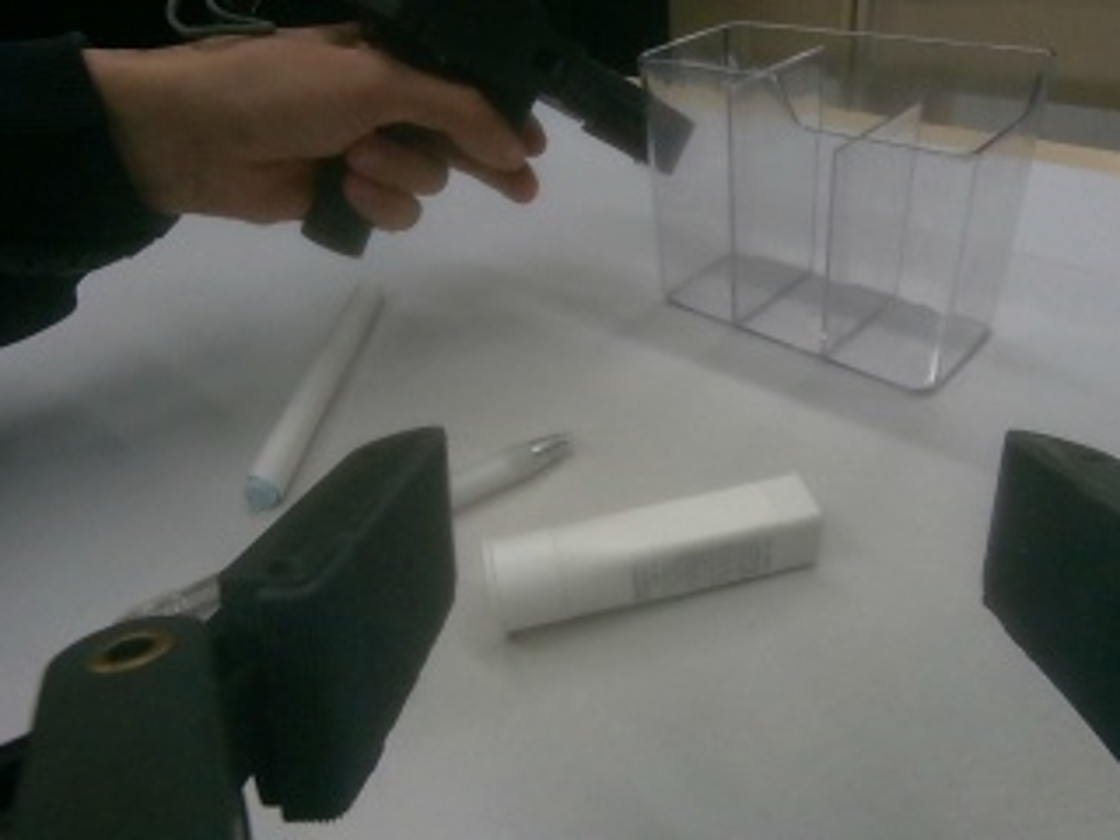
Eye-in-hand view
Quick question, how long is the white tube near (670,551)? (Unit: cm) Roughly 8.6 cm.
